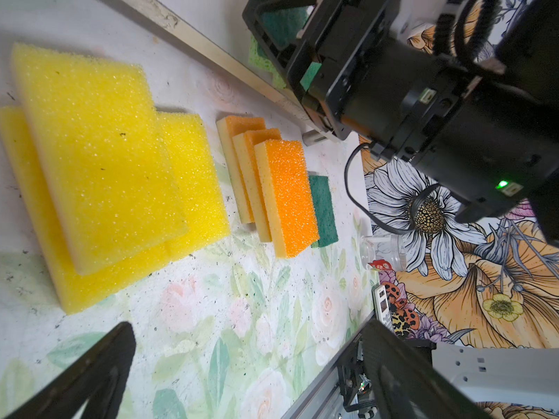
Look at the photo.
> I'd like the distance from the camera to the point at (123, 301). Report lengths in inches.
about 6.4 inches
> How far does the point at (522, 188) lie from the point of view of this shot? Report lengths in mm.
about 137 millimeters
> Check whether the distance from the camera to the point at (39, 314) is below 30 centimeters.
yes
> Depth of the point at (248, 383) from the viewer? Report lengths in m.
about 0.258 meters
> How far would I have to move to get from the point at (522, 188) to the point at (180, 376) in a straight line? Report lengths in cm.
about 25.8 centimeters
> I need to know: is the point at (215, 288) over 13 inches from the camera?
no
